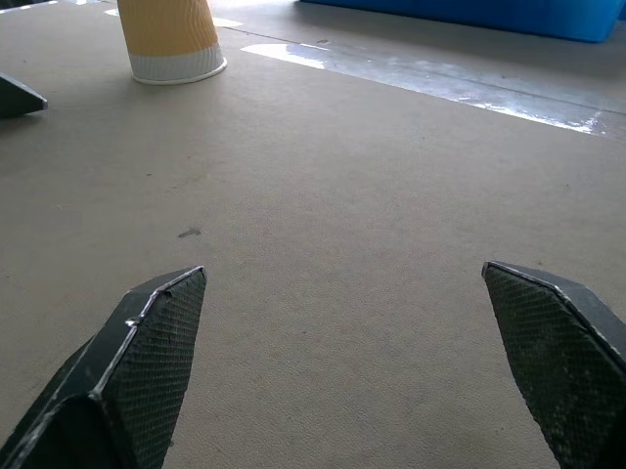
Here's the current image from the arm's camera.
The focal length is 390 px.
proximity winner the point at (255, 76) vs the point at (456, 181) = The point at (456, 181)
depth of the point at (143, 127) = 23 cm
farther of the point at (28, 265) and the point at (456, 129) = The point at (456, 129)
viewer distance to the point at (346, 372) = 11 cm
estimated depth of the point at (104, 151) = 21 cm
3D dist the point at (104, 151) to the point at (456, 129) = 19 cm
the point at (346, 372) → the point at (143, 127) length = 19 cm
